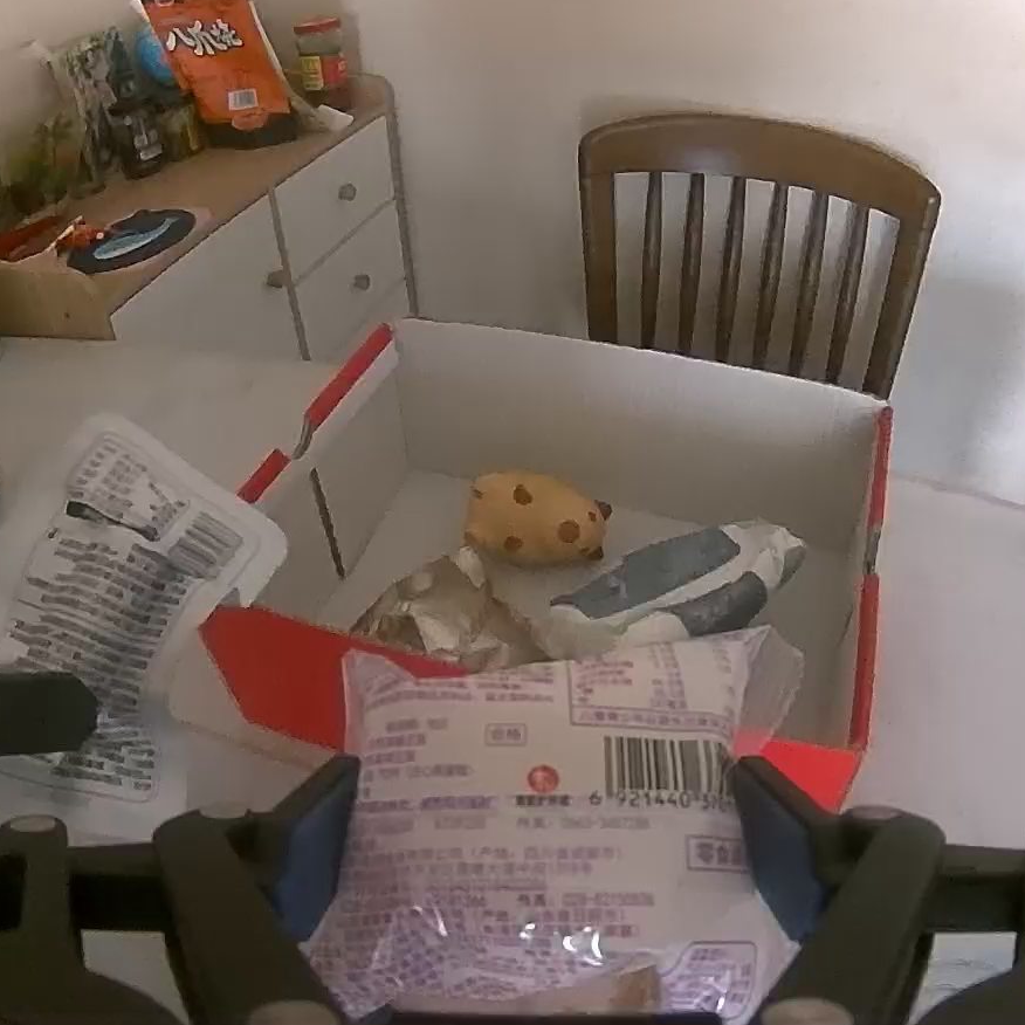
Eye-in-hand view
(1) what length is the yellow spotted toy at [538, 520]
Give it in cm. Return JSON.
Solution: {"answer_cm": 7.5}
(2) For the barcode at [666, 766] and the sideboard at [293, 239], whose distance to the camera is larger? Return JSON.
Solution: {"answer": "sideboard"}
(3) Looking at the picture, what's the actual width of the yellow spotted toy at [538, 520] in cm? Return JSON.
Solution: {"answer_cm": 5.0}
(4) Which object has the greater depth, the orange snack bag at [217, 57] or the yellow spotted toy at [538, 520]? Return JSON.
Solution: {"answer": "orange snack bag"}
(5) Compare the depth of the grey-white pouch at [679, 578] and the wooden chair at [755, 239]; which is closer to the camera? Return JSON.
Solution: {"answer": "grey-white pouch"}
